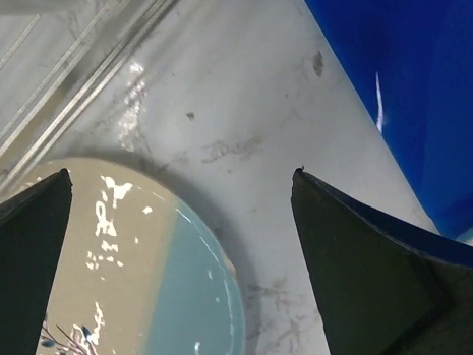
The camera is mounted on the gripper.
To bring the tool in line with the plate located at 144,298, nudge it left.
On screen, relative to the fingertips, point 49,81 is higher.
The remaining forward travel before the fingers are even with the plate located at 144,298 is 0.7 centimetres.
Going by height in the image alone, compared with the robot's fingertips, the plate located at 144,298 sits lower.
